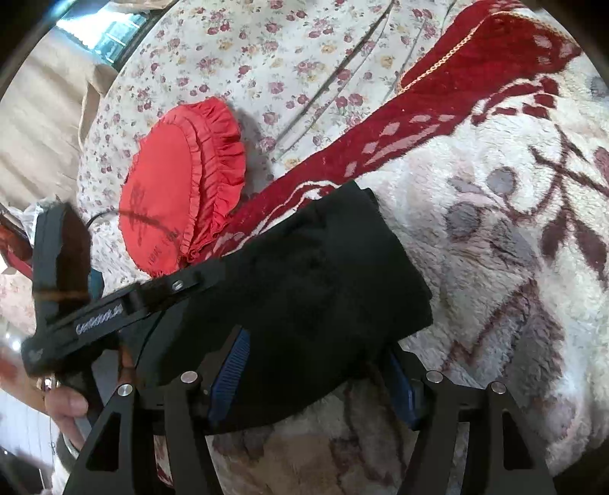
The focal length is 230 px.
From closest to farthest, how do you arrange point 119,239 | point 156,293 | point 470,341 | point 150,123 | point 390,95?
1. point 470,341
2. point 156,293
3. point 390,95
4. point 150,123
5. point 119,239

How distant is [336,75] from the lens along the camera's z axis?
0.945 ft

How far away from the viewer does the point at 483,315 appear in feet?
0.26

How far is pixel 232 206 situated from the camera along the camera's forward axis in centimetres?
33.8

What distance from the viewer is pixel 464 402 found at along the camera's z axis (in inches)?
2.34

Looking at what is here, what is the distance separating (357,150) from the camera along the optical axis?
0.21 metres

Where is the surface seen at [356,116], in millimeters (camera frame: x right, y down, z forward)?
(83, -252, 320)

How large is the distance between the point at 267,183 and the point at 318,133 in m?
0.13

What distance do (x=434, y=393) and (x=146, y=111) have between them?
65.8 cm

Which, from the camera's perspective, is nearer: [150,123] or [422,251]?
[422,251]

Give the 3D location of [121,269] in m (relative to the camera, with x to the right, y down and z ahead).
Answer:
(-0.648, 0.000, 0.638)

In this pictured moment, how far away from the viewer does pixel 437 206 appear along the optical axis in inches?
4.43

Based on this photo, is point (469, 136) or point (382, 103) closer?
point (469, 136)

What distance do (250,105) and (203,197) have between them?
0.637ft

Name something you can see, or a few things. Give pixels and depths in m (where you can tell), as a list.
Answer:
- floral sheet [296, 57]
- fluffy white-and-red blanket [514, 236]
- black pants [312, 274]
- red heart-shaped ruffled cushion [178, 198]: 0.335 m

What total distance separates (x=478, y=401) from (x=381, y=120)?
0.862 ft

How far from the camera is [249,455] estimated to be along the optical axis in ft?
0.40

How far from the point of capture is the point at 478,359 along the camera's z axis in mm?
77
